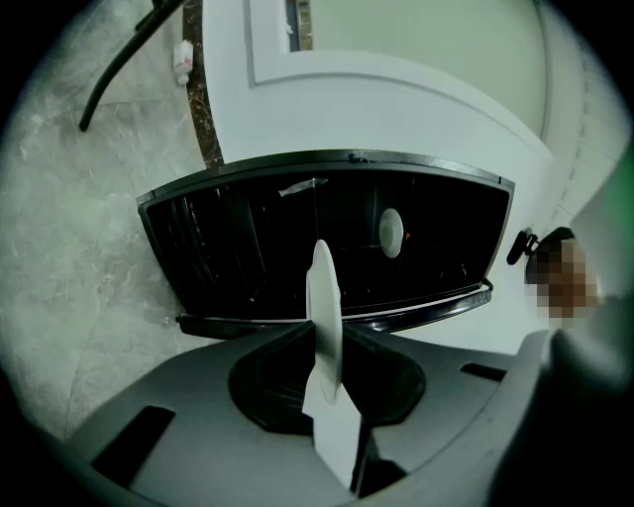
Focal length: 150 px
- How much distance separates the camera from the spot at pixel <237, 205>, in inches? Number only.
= 15.3
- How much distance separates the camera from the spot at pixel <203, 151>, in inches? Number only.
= 17.5
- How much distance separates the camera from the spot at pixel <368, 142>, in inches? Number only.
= 18.2
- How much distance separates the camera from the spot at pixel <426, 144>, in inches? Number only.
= 17.8
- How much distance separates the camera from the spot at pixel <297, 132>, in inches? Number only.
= 17.2
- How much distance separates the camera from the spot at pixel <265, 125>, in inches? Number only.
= 16.4
